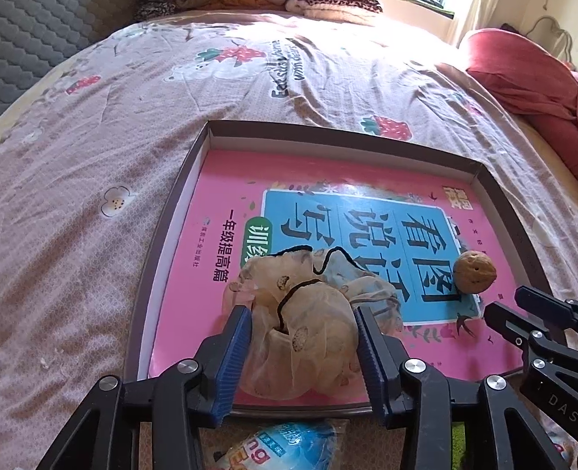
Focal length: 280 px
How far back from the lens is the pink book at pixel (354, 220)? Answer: Estimated at 21.6 centimetres.
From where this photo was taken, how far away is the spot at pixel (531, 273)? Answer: Around 18.0 centimetres.
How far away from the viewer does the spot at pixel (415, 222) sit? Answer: About 22.3 centimetres.
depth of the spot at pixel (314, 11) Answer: The depth is 77.4 centimetres.
